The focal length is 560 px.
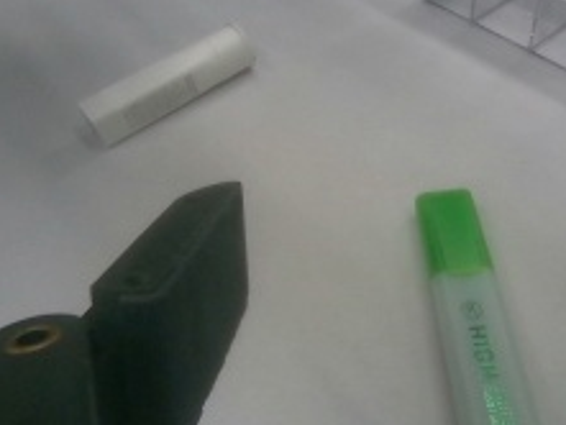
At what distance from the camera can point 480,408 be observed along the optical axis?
0.166m

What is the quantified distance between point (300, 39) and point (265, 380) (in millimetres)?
202

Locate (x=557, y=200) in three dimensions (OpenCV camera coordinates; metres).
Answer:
(0.118, -0.005, 0.225)

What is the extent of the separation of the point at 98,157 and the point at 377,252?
0.482ft

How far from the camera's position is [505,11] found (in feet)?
0.928

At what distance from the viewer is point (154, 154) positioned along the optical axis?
0.919 feet

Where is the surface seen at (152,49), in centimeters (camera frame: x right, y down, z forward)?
(-7.5, -9.6, 33.6)

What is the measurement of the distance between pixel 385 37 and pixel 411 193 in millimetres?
119

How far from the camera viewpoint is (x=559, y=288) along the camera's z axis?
0.658 ft

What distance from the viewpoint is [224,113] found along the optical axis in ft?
0.956

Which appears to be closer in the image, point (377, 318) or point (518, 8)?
point (377, 318)

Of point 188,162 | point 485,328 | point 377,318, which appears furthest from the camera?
point 188,162

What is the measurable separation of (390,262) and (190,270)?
0.153m

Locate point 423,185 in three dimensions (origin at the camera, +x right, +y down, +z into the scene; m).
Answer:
(0.063, -0.012, 0.241)

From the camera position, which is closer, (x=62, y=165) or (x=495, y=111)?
(x=495, y=111)

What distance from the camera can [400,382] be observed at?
191 mm

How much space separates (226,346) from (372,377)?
4.52 inches

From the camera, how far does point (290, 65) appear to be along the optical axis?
309 mm

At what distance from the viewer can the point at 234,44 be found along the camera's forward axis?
0.293 metres

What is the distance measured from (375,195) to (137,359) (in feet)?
0.600

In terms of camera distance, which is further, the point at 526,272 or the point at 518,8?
the point at 518,8

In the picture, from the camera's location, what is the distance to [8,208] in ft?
0.896

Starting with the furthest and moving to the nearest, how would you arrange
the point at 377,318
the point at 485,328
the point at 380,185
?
1. the point at 380,185
2. the point at 377,318
3. the point at 485,328
